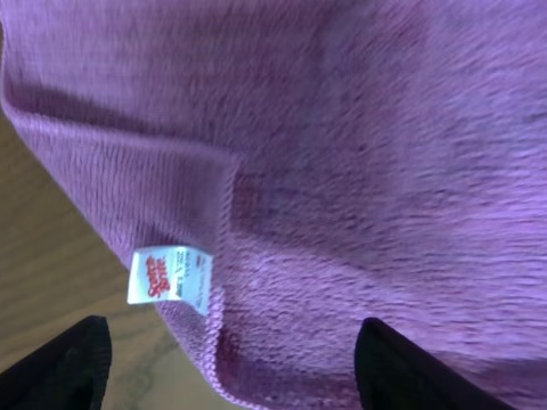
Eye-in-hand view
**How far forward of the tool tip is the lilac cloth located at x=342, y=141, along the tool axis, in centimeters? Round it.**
5cm

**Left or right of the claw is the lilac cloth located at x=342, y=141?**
right

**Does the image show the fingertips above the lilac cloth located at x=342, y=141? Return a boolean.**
false

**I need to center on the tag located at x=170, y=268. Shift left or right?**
left

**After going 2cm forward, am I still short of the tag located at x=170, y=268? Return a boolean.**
true

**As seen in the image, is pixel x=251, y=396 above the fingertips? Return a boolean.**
false

